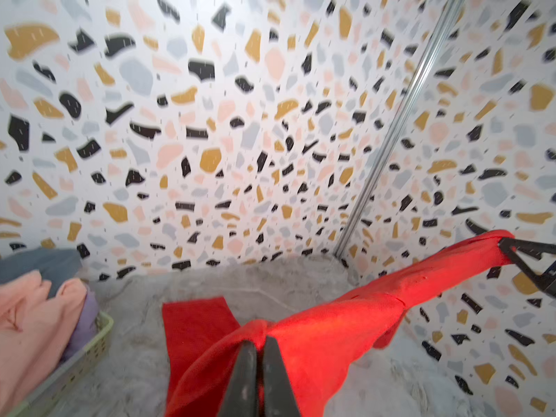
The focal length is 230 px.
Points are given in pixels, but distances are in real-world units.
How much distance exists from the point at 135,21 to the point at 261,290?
65.1cm

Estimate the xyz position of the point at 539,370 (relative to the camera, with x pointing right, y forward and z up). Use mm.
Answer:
(609, 576, -354)

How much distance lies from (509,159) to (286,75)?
1.968 ft

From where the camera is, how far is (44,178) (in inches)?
17.09

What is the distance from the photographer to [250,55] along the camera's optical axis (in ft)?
1.727

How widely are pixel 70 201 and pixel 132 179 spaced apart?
0.129m

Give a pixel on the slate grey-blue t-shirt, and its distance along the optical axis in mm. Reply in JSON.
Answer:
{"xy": [24, 263], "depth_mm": 422}

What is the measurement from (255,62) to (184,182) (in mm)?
316

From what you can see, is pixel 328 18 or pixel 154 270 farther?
pixel 154 270

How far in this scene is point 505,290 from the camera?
631 mm

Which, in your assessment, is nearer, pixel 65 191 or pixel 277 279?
pixel 65 191

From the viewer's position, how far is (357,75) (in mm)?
686

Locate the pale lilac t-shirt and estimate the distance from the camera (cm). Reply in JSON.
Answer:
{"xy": [88, 310], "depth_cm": 39.8}

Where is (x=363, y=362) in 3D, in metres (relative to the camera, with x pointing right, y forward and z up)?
(0.217, 0.606, -0.371)

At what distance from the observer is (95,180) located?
1.577ft

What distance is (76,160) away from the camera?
44.8 cm

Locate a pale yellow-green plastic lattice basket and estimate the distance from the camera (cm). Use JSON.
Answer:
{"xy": [92, 350], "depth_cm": 38.8}

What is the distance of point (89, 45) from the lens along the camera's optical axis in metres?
0.388

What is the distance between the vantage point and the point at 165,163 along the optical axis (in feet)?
1.768

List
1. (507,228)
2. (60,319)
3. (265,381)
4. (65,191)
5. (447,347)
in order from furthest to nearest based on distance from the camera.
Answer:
(447,347), (507,228), (65,191), (60,319), (265,381)
